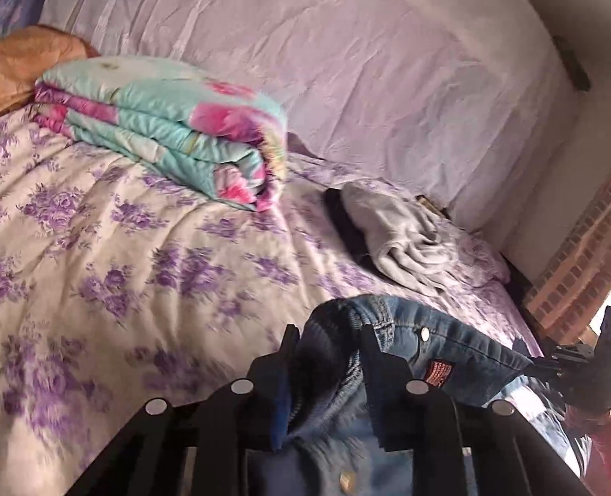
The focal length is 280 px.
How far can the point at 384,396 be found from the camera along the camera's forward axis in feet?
0.244

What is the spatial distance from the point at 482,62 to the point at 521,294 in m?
0.867

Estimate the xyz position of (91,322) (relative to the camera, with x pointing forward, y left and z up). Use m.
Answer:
(0.141, 0.140, -0.045)

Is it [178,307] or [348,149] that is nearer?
[178,307]

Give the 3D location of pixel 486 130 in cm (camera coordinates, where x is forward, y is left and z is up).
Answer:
(74.8, -58.8, 40.5)

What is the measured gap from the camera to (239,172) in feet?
1.160

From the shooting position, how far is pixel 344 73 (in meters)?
0.657

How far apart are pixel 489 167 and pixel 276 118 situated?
76.3cm

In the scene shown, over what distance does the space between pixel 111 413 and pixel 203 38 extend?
770 millimetres

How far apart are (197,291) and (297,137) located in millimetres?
639

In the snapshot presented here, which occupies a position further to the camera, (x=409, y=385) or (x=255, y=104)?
(x=255, y=104)

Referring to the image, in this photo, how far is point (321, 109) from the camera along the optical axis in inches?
28.11

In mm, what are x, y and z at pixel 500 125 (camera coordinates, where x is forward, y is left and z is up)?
(750, -662, 442)

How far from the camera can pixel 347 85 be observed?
0.678 m

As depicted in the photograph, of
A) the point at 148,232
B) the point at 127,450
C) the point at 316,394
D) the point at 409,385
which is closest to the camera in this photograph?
the point at 127,450

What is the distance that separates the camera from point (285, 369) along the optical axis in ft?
0.290

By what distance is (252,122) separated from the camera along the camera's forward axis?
0.350 metres

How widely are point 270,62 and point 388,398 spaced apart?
0.760m

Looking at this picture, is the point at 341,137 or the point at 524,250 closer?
the point at 341,137

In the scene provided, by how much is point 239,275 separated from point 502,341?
71.3 centimetres

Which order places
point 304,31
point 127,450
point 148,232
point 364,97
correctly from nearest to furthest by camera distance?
point 127,450
point 148,232
point 304,31
point 364,97

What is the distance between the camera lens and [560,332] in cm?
69.6

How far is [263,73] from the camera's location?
0.628m
